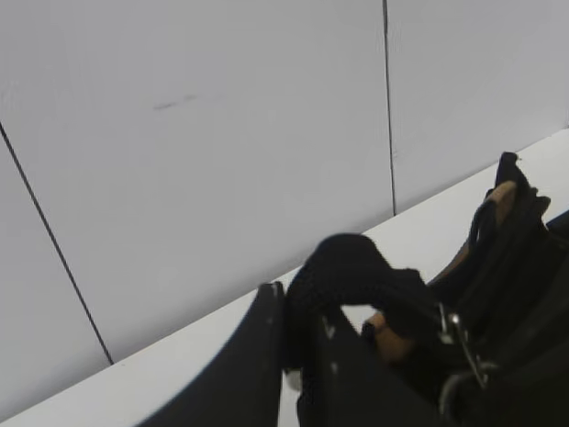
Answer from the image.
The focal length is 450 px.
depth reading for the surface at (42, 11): 15.5 inches
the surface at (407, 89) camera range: 25.8 inches
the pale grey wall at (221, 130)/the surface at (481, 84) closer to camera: the pale grey wall at (221, 130)
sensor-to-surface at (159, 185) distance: 20.1 inches
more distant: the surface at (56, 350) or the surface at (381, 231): the surface at (381, 231)
